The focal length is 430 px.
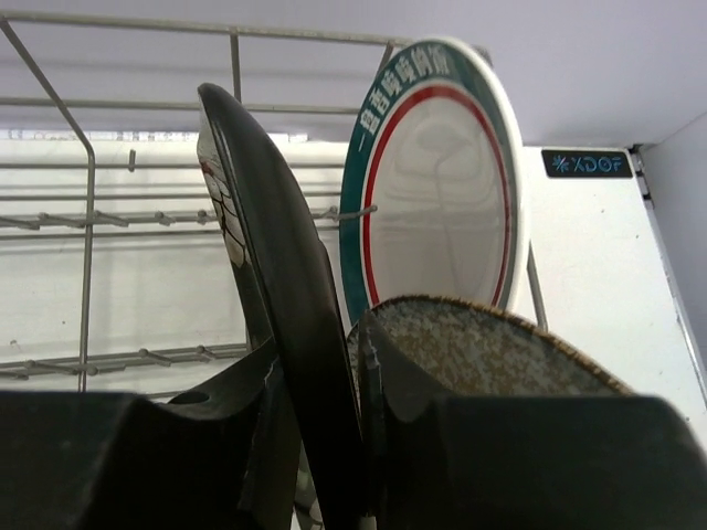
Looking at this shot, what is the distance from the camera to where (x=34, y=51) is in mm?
285

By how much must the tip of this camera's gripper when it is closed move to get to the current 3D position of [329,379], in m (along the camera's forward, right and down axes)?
(-0.051, 0.001, 0.008)

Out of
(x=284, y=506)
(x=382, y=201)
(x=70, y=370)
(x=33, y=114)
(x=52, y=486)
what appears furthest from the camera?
(x=33, y=114)

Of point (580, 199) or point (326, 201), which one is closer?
point (326, 201)

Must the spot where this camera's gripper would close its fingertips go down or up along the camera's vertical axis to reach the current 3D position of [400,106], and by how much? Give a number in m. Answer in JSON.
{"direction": "up", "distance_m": 0.109}

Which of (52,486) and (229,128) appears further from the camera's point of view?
(229,128)

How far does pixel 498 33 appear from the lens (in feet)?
1.03

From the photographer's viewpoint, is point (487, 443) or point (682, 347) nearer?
point (487, 443)

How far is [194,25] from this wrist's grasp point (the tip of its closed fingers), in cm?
21.2

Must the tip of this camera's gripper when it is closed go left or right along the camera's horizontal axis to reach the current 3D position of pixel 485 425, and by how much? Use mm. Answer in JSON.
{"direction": "right", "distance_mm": 16}

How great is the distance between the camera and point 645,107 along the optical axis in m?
0.43

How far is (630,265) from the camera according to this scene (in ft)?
1.45

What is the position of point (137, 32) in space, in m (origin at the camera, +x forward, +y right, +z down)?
(0.280, -0.142, -0.157)

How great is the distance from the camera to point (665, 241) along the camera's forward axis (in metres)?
0.49

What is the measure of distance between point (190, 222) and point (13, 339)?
15.1cm

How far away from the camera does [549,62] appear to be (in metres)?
0.35

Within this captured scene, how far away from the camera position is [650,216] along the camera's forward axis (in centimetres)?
48.4

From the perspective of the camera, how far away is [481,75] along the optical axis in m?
0.17

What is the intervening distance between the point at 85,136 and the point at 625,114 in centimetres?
50.9

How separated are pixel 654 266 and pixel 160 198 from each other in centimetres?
48.7

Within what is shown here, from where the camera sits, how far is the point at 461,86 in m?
0.19

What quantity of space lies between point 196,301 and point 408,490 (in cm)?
32.5

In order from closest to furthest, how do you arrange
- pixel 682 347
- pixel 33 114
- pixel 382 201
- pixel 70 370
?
pixel 382 201, pixel 70 370, pixel 33 114, pixel 682 347

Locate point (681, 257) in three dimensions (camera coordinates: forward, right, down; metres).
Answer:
(0.472, 0.361, -0.015)

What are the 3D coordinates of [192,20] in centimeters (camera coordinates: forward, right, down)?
(27.7, -10.4, -16.2)

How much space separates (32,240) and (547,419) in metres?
0.40

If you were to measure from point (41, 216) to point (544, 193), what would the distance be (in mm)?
455
